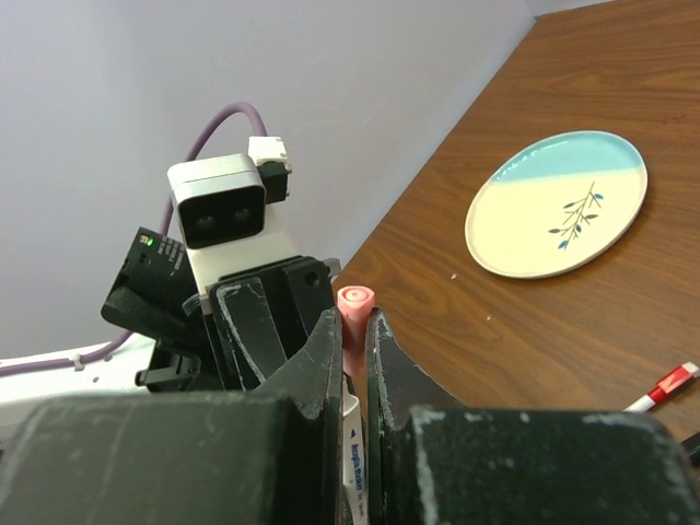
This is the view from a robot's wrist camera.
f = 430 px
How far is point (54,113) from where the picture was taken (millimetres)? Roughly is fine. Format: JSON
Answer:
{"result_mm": 523}
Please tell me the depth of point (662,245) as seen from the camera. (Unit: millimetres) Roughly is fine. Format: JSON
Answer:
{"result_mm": 398}
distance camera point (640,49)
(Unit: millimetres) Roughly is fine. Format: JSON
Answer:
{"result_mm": 547}
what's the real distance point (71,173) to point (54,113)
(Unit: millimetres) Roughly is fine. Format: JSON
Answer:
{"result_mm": 74}
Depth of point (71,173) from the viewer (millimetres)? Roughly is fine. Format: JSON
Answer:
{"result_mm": 553}
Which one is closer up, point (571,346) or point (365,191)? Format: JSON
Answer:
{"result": "point (571,346)"}
